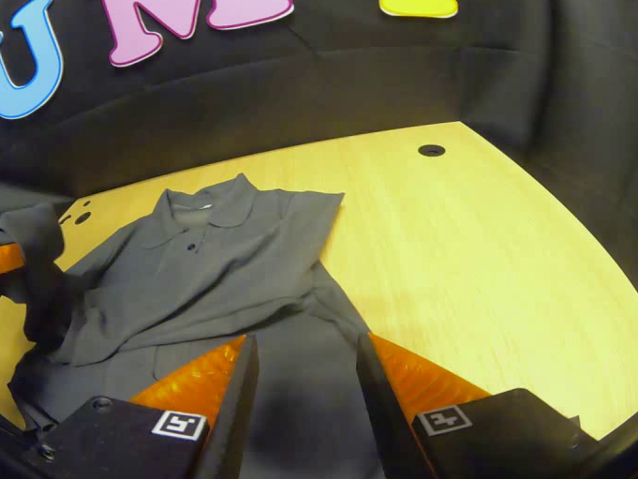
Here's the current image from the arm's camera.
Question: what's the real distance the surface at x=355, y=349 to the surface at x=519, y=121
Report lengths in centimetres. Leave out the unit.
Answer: 69.9

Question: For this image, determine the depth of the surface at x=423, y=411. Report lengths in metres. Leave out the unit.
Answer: 0.081

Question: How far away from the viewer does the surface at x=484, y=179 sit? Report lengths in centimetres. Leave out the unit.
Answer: 43.7

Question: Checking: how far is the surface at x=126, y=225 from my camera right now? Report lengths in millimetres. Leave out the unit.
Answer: 510

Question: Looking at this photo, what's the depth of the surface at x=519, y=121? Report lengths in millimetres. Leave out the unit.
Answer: 564

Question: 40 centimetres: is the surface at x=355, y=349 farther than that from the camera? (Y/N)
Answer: N

